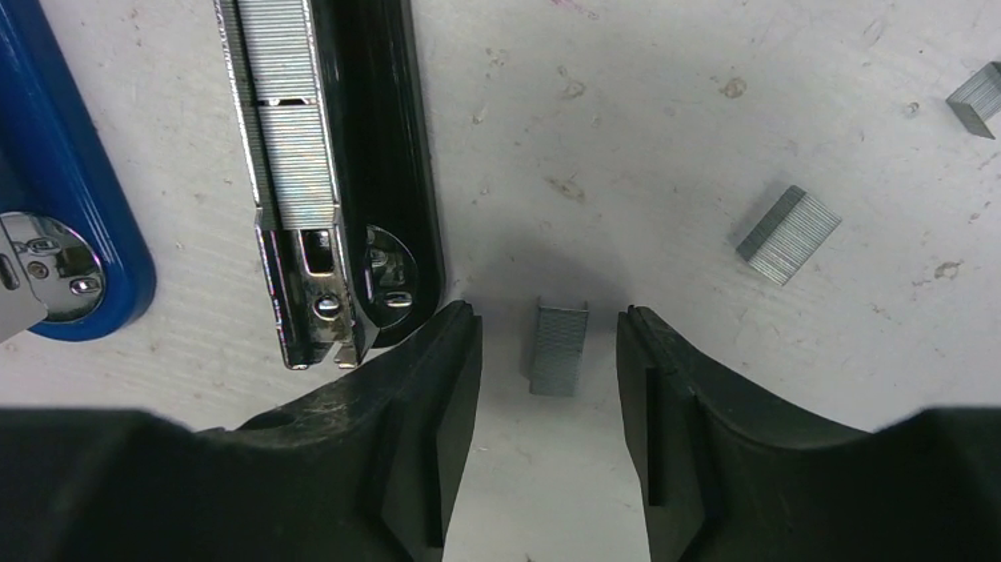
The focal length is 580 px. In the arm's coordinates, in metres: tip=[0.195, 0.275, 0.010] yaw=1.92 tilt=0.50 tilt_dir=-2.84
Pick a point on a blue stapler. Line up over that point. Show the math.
Blue stapler: at (75, 259)
Going straight down, the gripper lands at: (547, 310)
Error right in the image ≈ -0.109 m
Error up in the image ≈ 0.019 m
Image right, in the arm's axes = (cos(yaw), sin(yaw)) = (cos(1.92), sin(1.92)) = (-0.342, 0.940)
Image up, in the arm's axes = (-sin(yaw), cos(yaw)) = (-0.940, -0.342)
Move = error right × image right + error up × image up = -0.109 × (-0.342, 0.940) + 0.019 × (-0.940, -0.342) = (0.019, -0.109) m
New position = tip + move = (0.195, 0.275) + (0.019, -0.109) = (0.214, 0.166) m
Length of the move = √(0.019² + (-0.109)²) = 0.111 m
Lined up before the move (within 0.02 m)? 0.111 ≥ 0.02, so no
